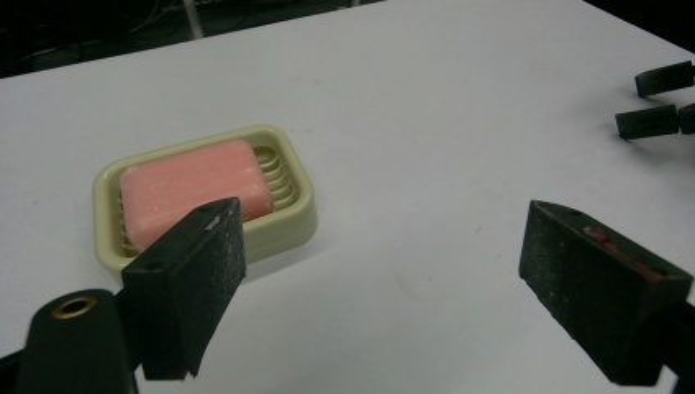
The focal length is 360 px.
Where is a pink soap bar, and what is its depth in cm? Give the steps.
Pixel: (213, 173)
Edge pixels: (124, 212), (261, 172)
Apparent size = √((261 - 124)² + (212 - 172)²) = 143 px
Real size ≈ 7.5 cm
Distance = focal length · real size / apparent size = 360 · 7.5 / 143 = 18.9 cm
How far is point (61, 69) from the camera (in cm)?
33.2
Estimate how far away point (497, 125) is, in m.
0.315
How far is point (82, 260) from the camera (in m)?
0.216
